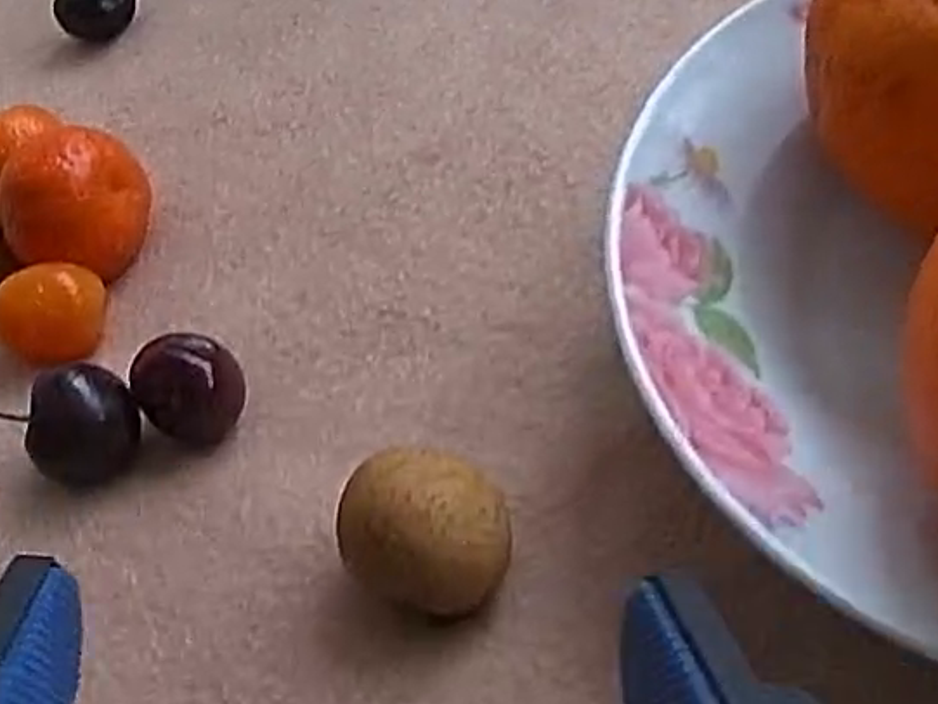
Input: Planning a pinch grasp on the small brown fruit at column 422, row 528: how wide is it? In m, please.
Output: Around 0.029 metres.
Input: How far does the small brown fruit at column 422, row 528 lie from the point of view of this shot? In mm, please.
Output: Around 165 millimetres.
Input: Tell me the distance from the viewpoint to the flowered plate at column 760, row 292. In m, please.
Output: Around 0.186 metres.
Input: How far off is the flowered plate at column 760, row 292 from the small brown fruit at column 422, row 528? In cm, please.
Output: Around 7.7 centimetres.
